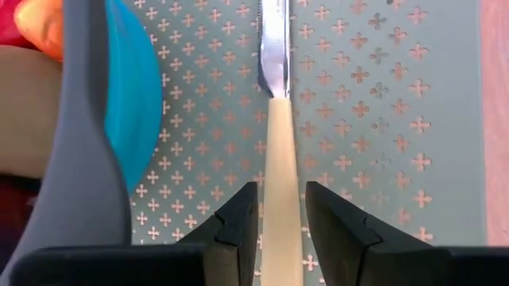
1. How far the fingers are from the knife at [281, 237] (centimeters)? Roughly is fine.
From the fingertips, the distance to the knife at [281, 237] comes to 2cm.
